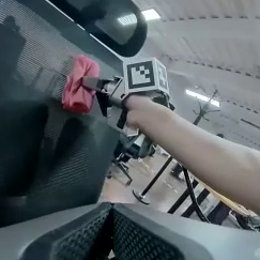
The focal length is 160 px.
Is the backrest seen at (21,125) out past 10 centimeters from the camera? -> Yes
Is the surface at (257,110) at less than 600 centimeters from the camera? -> Yes
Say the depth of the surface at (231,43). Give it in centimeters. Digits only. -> 241.5
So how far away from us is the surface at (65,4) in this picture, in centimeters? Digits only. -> 29.5
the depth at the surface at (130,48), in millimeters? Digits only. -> 448
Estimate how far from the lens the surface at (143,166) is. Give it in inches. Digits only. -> 130.2
